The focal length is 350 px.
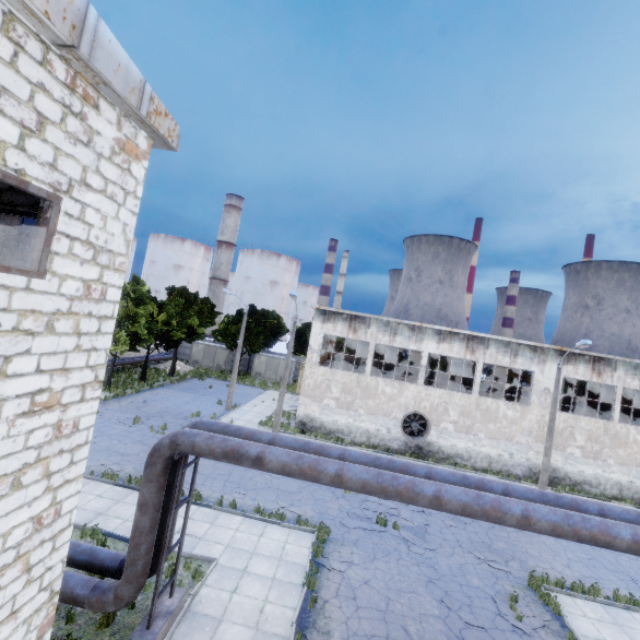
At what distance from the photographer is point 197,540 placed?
1307cm

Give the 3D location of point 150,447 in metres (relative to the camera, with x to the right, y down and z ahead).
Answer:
(-9.69, 7.27, 20.32)

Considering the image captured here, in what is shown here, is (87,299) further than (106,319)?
No

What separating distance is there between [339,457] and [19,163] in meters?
8.35

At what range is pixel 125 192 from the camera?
5380 mm

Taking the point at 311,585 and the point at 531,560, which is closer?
the point at 311,585

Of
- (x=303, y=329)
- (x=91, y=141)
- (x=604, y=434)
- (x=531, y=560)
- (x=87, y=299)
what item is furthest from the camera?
(x=303, y=329)

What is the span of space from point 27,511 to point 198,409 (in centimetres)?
2352

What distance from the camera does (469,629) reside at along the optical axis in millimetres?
11090

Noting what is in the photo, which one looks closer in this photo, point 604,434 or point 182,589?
point 182,589

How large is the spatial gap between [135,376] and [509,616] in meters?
36.3

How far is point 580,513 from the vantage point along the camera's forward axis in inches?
304

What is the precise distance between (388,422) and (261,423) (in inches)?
387

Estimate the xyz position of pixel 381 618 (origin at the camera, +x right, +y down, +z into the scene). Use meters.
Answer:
(1.90, 9.13, 10.93)

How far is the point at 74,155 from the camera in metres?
4.40

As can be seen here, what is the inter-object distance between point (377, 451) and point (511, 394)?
23.4 m

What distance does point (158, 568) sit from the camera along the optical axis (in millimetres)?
8637

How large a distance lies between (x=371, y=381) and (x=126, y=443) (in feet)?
54.9

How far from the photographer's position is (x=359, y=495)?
1888 centimetres

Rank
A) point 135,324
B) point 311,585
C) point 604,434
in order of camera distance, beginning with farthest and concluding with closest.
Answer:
point 135,324 > point 604,434 > point 311,585

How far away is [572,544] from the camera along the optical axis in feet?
57.7

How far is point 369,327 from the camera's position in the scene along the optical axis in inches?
1077

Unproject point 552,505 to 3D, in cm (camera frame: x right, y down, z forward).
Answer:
(560, 445, 849)
